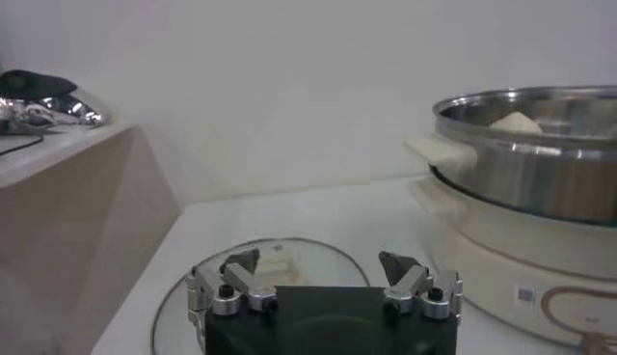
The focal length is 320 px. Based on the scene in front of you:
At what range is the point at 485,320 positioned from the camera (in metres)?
0.359

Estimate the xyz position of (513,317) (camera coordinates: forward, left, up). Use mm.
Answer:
(334, -216, -148)

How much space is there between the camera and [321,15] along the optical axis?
0.601 meters

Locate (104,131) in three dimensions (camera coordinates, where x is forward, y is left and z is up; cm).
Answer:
(56.6, 37.0, 8.5)

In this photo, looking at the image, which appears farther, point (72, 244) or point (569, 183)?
point (72, 244)

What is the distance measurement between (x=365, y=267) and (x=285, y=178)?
0.325m

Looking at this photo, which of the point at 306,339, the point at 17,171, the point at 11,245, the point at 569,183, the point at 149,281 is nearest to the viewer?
the point at 306,339

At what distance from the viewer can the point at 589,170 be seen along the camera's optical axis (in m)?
0.250

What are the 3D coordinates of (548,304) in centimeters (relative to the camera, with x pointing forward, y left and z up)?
(30.6, -23.2, -12.2)

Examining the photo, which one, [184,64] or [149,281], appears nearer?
[149,281]

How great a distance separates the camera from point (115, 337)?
1.267 feet

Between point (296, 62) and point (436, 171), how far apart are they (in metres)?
0.378

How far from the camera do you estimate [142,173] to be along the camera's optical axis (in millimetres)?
706

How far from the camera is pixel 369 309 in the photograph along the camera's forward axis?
0.480ft

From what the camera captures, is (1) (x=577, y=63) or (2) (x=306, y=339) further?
(1) (x=577, y=63)

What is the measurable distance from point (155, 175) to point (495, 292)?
674 mm

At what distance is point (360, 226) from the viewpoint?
0.569 metres

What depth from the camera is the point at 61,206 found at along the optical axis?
723mm

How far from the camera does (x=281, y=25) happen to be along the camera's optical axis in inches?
23.85

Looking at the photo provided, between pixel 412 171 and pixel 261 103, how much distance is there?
37.5 cm

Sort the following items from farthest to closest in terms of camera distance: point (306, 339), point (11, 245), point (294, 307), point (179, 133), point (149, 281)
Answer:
point (11, 245) > point (179, 133) > point (149, 281) > point (294, 307) > point (306, 339)

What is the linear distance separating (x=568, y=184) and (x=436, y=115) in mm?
157

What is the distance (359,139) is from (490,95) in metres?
0.292
